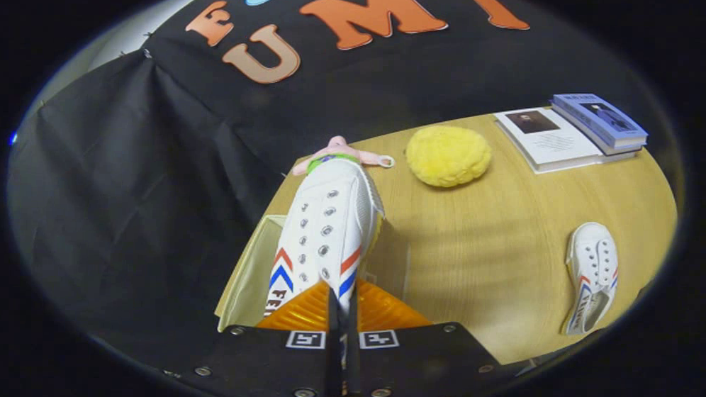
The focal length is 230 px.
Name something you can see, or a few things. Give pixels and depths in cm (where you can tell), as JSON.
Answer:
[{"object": "white book", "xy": [546, 137]}, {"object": "storage box", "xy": [247, 276], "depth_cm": 28.5}, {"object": "blue book", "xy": [600, 120]}, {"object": "wooden table", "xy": [493, 254], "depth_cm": 30.0}]

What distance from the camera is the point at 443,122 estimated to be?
24.09 inches

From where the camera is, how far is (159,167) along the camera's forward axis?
680 millimetres

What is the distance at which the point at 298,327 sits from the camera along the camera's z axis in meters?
0.08

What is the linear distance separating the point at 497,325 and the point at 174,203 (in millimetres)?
1060

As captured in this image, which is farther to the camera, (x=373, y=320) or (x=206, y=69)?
(x=206, y=69)

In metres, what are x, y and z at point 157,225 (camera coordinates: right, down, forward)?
(-0.752, 0.120, 0.657)

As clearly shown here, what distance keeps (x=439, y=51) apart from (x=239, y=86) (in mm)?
693

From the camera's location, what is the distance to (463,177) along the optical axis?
1.232 ft

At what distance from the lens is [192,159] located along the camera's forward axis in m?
0.82

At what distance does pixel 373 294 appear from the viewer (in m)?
0.11

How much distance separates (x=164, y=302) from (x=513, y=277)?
107.2 centimetres

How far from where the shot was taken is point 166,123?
689 millimetres

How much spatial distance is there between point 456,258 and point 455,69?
0.59 metres

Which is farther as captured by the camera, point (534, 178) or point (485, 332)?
point (534, 178)

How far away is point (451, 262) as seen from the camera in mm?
329

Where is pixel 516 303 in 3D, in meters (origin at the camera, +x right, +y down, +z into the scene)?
(0.223, 0.162, 0.224)

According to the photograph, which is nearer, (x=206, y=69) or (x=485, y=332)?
(x=485, y=332)
